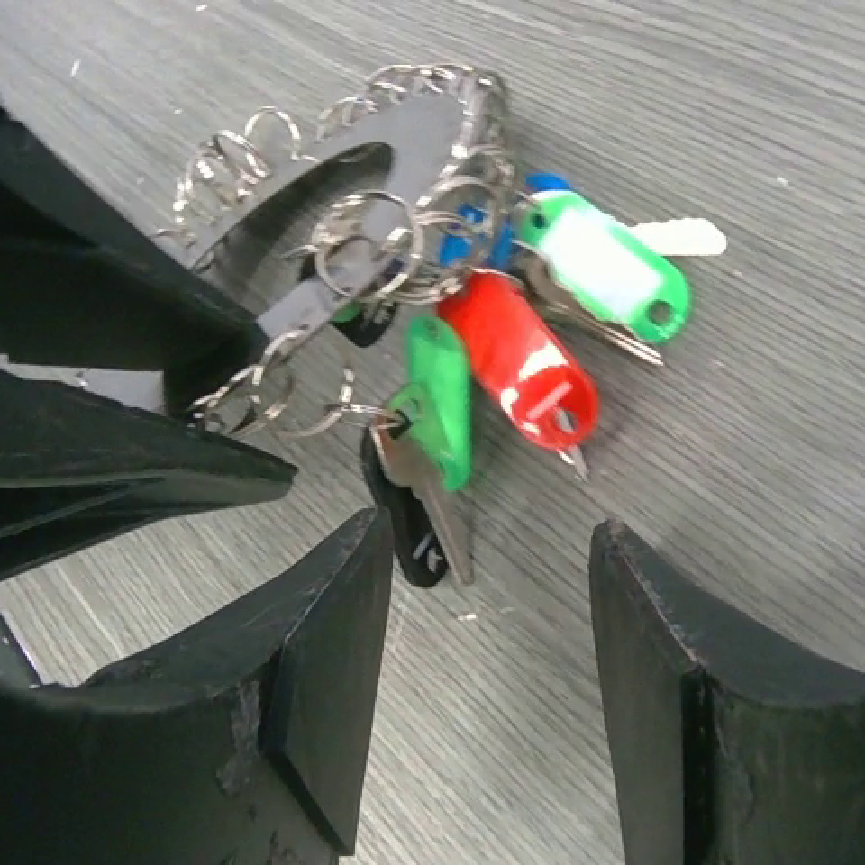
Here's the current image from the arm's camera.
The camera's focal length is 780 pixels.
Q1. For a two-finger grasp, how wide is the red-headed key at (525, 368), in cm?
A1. 1.9 centimeters

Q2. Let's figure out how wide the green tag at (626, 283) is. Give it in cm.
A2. 1.9 centimeters

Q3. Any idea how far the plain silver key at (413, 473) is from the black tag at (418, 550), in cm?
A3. 2.1 centimeters

